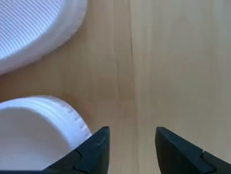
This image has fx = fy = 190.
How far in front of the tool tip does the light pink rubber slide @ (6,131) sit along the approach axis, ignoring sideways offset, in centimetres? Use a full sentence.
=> The remaining forward travel before the fingers are even with the light pink rubber slide @ (6,131) is 1.1 cm.
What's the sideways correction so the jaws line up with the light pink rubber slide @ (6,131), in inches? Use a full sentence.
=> Relative to the jaws, the side-to-side position of the light pink rubber slide @ (6,131) is 3.2 in left.
